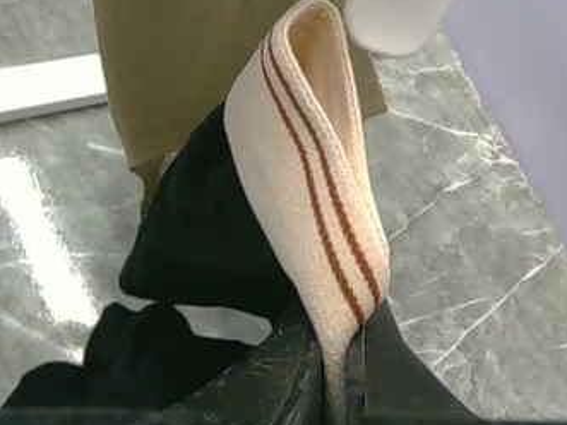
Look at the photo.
**Question:** Give the depth of point (x=507, y=300) relative to the camera. Answer in centimetres.
**Answer:** 54.6 cm

**Question:** Let me check the distance from point (x=482, y=71) to point (x=297, y=77). Answer in centimetres.
**Answer:** 53.3 cm

**Question:** Checking: how far is point (x=334, y=293) from my camera right now (centimetres)?
**Answer:** 11.8 cm

